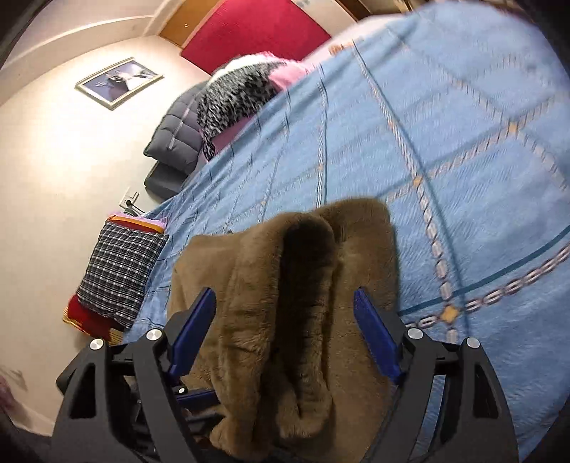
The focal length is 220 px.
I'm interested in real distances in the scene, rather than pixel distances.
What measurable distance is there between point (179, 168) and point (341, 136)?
147.8cm

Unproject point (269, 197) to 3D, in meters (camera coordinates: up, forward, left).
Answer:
(0.066, 0.399, 0.023)

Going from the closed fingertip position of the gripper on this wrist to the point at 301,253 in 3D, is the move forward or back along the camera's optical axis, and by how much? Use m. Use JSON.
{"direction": "forward", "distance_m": 0.030}

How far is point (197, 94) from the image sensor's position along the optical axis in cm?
192.7

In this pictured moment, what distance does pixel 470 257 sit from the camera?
11.1 centimetres

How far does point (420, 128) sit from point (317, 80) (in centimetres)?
42.6

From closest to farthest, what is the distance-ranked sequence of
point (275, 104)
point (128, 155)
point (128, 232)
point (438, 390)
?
point (438, 390) → point (275, 104) → point (128, 232) → point (128, 155)

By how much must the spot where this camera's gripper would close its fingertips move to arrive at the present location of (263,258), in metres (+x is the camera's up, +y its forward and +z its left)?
(0.021, 0.007, 0.013)

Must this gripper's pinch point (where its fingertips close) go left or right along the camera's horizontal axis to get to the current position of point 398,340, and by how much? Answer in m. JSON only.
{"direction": "right", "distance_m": 0.046}

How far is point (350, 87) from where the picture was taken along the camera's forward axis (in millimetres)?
385

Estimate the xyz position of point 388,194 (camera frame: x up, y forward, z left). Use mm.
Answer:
(40, 203, -108)

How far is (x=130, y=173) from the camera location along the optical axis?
131.0 centimetres

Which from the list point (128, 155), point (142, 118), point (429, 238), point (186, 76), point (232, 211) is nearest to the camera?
point (429, 238)

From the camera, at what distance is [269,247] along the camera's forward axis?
0.451 ft

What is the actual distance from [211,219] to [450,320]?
0.58m

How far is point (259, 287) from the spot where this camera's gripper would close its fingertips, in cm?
1.6

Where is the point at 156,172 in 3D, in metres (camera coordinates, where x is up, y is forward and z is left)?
(0.454, 1.390, 0.935)

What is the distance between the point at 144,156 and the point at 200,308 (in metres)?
1.86

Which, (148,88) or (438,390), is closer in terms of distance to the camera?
(438,390)

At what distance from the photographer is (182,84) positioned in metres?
2.21

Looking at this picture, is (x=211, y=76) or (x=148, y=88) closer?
(x=148, y=88)

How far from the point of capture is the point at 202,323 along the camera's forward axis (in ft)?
0.29

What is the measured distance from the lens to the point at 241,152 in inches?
27.10

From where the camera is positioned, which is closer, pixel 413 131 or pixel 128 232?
pixel 413 131

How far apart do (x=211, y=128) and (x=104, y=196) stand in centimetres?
87.6

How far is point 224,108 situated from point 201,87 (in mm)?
1604

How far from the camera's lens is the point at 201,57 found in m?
2.53
